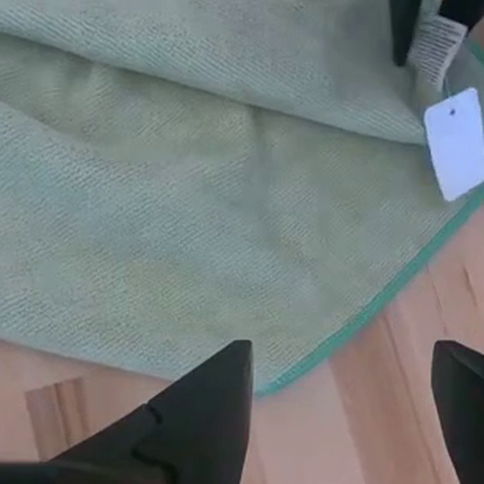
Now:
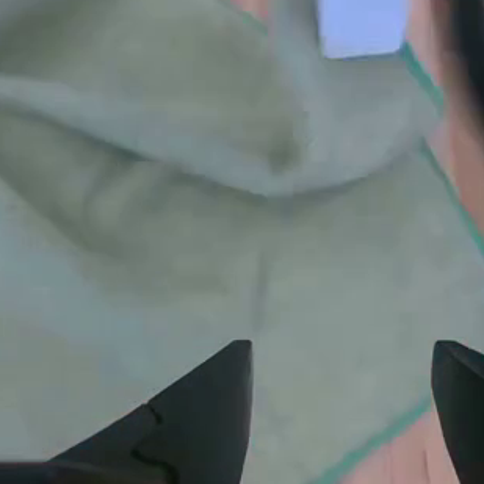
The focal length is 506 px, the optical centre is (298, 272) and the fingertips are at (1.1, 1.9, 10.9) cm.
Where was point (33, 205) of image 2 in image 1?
[12, 112]
